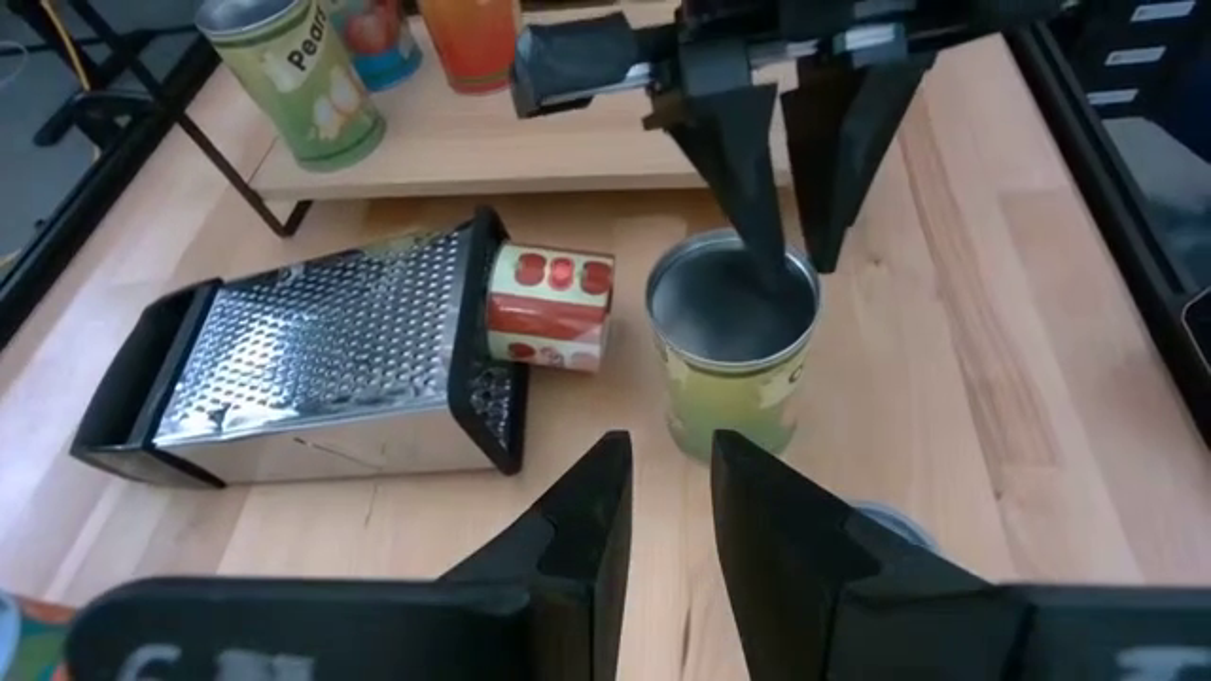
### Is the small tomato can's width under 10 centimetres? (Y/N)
Y

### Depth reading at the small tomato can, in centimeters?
29.6 centimetres

